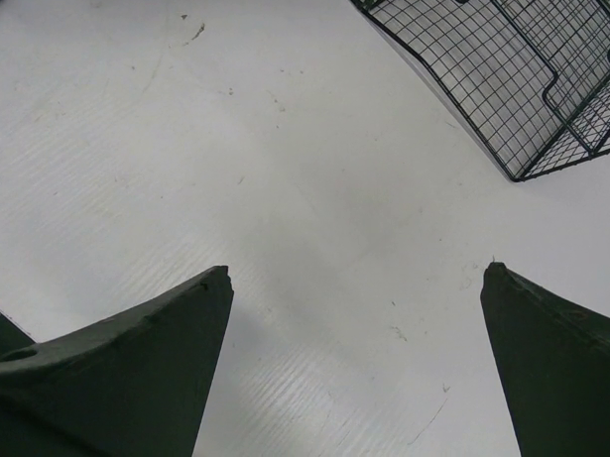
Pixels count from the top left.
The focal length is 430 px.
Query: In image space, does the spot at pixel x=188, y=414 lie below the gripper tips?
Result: yes
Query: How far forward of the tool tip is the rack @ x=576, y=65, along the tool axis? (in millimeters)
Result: 351 mm
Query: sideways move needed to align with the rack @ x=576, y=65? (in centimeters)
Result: right 24.1 cm
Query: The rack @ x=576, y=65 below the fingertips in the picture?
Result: no
